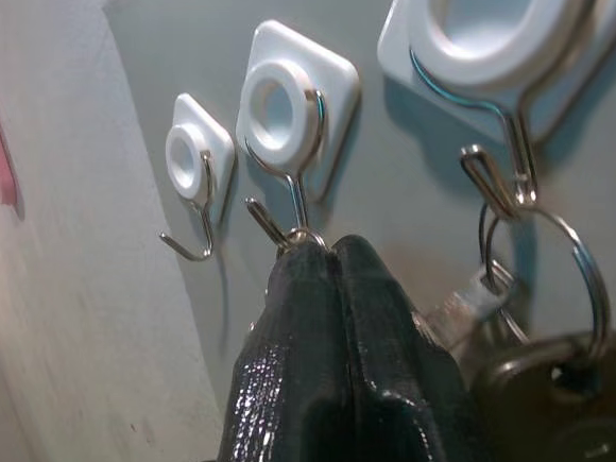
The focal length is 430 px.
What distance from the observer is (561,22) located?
68 mm

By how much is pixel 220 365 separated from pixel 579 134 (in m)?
0.181

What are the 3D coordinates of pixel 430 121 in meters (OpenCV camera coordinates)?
(0.028, -0.025, 0.097)

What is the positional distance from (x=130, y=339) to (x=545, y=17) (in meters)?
0.330

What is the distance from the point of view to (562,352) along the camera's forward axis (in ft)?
0.250

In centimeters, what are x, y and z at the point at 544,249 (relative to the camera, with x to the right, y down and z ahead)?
(4.7, 0.4, 8.5)

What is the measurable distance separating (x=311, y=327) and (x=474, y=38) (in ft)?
0.204

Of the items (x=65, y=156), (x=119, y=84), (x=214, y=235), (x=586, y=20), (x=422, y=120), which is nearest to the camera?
(x=586, y=20)

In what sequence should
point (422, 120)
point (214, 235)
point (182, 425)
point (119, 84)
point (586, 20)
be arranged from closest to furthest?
point (586, 20), point (422, 120), point (214, 235), point (119, 84), point (182, 425)

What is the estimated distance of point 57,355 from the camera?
0.606 m

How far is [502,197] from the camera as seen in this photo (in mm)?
82

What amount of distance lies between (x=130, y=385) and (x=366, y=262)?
345 mm

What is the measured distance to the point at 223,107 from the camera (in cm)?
16.0

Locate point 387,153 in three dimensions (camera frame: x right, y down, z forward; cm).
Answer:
(2.0, -2.0, 10.9)

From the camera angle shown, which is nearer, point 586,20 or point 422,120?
point 586,20

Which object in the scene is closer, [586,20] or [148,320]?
[586,20]

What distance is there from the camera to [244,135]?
0.139 m

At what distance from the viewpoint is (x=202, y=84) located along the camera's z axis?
167mm

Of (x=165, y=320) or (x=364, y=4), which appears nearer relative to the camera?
(x=364, y=4)

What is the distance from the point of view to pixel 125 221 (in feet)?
0.885

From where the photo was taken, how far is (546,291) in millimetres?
87

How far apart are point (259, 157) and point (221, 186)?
3.6 centimetres

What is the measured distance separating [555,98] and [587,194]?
19 millimetres
